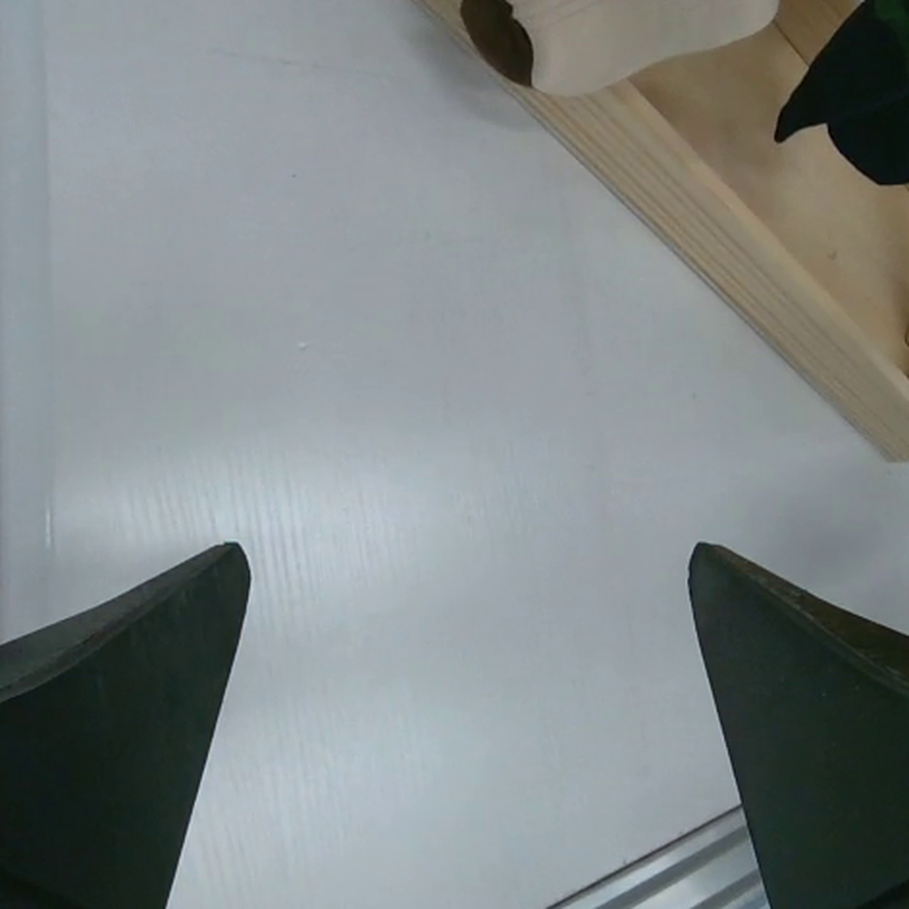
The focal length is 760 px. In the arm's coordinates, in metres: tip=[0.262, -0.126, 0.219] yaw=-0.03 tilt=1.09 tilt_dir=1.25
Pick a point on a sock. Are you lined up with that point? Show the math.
Sock: at (553, 47)
Going straight down, the gripper lands at: (241, 566)
Offset right in the picture ≈ 0.115 m
Offset up in the picture ≈ 0.239 m
Picture right, in the arm's axes = (cos(yaw), sin(yaw)) = (cos(-0.03), sin(-0.03)) = (1.000, -0.030)
Picture up, in the arm's axes = (-sin(yaw), cos(yaw)) = (0.030, 1.000)
Move = offset right × picture right + offset up × picture up = 0.115 × (1.000, -0.030) + 0.239 × (0.030, 1.000) = (0.122, 0.236) m
Target = tip + move = (0.262, -0.126) + (0.122, 0.236) = (0.384, 0.110) m
Length of the move = √(0.122² + 0.236²) = 0.266 m
Lined up (within 0.02 m)? 0.266 ≥ 0.02, so no
